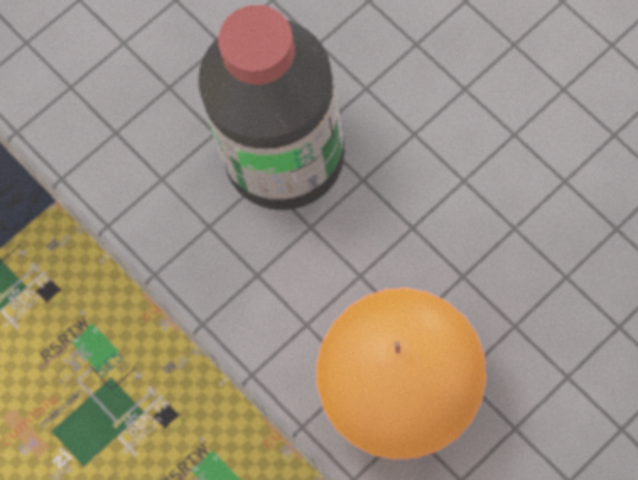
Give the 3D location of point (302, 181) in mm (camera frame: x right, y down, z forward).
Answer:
(-7, -26, 825)

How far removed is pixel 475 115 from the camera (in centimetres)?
86.1

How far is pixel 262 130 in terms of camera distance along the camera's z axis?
770 millimetres

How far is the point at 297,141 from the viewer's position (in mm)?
784

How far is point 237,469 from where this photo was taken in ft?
5.710

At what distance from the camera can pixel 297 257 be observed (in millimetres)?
843

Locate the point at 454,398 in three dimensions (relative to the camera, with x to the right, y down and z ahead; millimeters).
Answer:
(56, 65, 757)

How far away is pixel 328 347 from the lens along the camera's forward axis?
77.3 centimetres

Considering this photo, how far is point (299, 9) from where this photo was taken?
2.911ft

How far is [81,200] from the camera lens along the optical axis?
0.862 metres

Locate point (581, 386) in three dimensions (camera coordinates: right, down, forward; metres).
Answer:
(0.117, 0.065, 0.811)

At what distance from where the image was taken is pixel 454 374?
29.79 inches
